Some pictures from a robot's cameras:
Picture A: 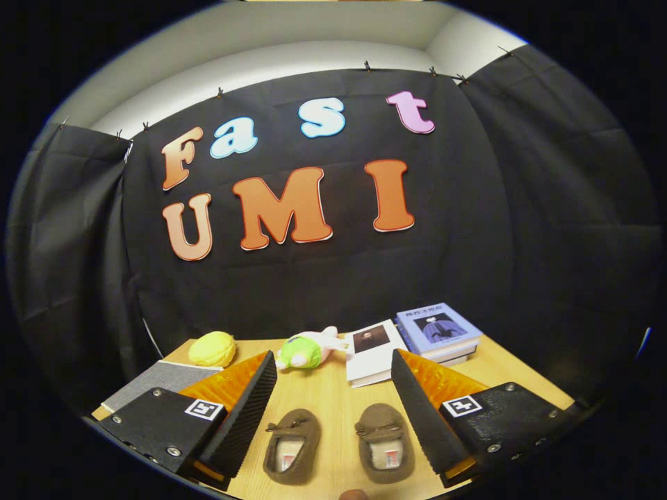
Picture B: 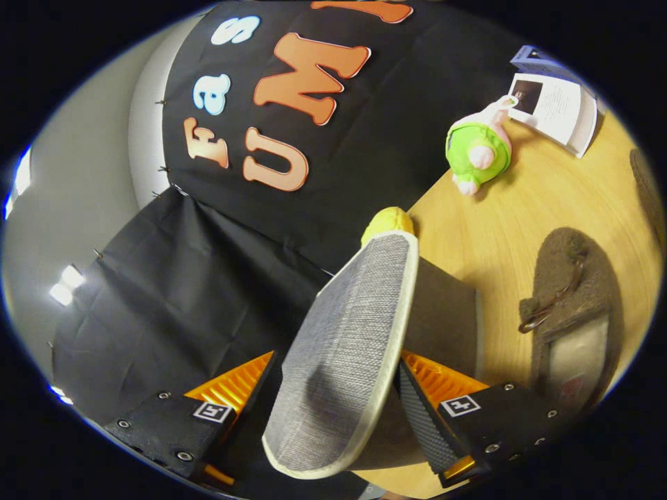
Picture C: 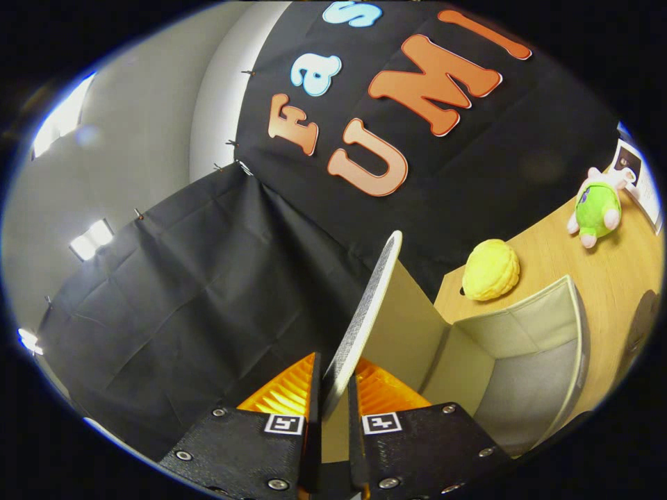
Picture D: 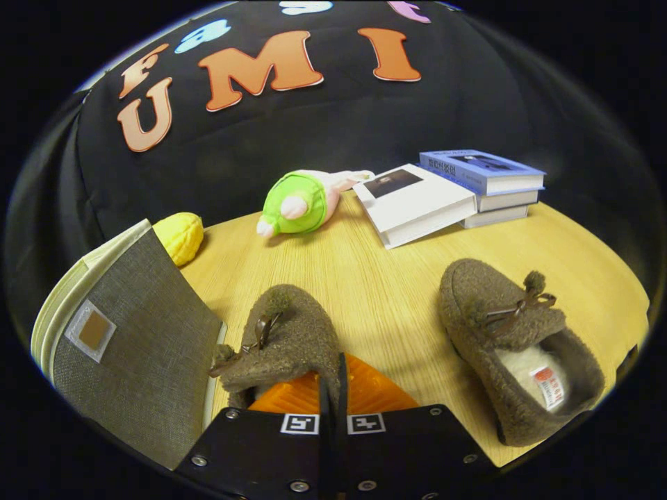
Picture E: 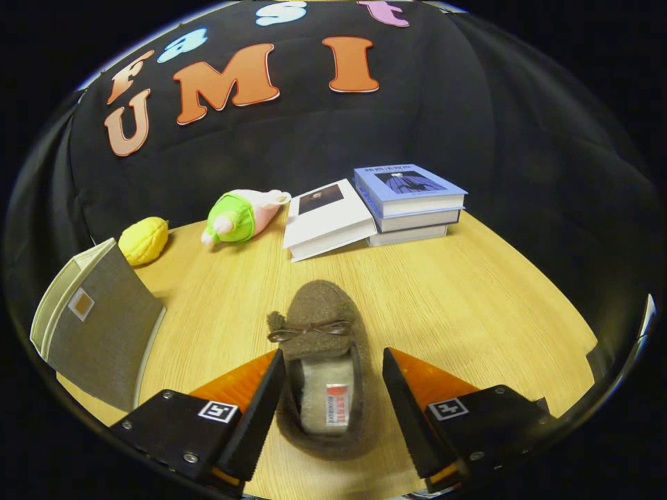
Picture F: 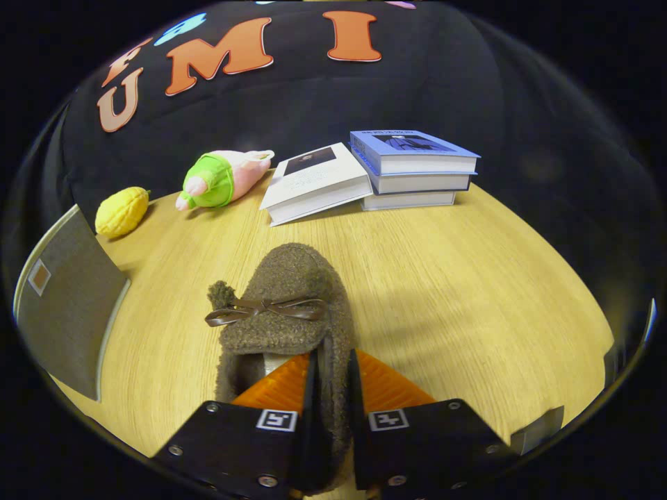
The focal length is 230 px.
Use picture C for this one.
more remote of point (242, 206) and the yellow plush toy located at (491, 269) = point (242, 206)
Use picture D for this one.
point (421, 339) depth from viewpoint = 0.18 m
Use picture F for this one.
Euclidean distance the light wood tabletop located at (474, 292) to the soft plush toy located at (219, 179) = 0.42 m
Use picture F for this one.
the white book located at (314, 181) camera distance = 0.33 m
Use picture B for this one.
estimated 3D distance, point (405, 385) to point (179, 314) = 0.97 m
